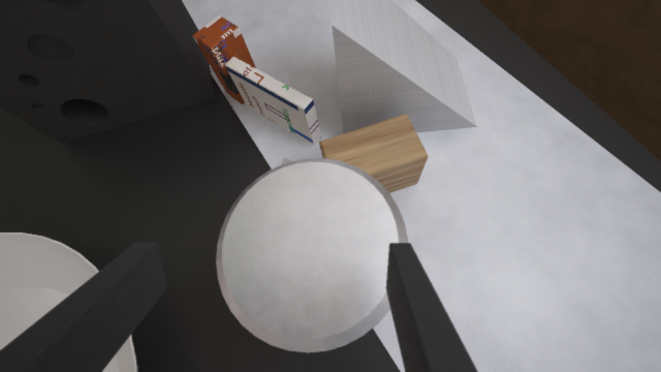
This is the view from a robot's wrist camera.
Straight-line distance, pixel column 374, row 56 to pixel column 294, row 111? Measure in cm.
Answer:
7.3 centimetres
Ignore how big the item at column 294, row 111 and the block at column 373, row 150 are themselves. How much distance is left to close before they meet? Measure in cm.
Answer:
2.6 centimetres
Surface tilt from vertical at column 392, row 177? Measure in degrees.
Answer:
0°
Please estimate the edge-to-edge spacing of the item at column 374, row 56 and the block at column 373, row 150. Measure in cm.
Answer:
1.3 centimetres
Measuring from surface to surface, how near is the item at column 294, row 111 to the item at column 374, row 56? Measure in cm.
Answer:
1.9 centimetres
